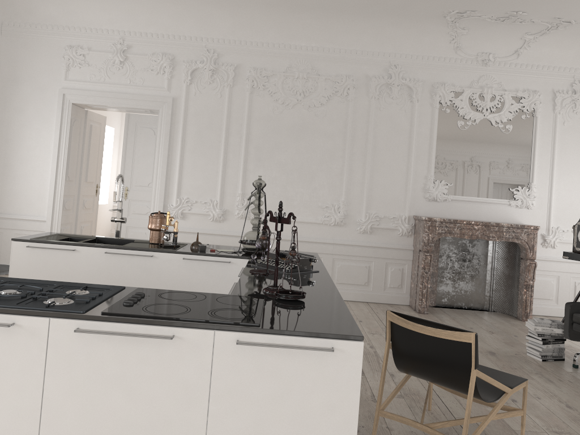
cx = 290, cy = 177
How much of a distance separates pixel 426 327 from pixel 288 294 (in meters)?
0.84

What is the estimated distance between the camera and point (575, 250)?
17.6ft

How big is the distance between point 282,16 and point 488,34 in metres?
2.79

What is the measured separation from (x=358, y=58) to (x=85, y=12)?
381 centimetres

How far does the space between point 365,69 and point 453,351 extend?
4933 millimetres

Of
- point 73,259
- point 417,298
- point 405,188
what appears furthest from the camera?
point 405,188

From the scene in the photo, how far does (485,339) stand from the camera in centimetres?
542

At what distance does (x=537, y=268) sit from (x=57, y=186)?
6.70 metres

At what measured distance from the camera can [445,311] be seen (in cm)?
667

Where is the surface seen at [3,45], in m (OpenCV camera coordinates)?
(-3.96, -1.83, 6.92)

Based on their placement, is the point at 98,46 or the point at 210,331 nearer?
the point at 210,331

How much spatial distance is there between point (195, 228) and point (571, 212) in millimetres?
5207

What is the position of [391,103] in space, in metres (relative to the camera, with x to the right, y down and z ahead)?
(1.41, -1.03, 6.96)

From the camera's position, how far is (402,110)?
6.96 m

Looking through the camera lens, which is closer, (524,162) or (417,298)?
(417,298)

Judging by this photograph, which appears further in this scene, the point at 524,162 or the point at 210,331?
the point at 524,162

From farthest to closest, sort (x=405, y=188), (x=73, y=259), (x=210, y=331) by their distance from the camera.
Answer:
(x=405, y=188) > (x=73, y=259) > (x=210, y=331)

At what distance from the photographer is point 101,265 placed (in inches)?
155

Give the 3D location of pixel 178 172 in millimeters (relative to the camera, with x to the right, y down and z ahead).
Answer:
(-1527, -68, 6871)

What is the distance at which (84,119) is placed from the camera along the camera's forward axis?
294 inches

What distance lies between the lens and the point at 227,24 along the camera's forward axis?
6870mm

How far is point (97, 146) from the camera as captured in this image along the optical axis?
7839 mm

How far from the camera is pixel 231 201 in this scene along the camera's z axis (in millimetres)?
6898
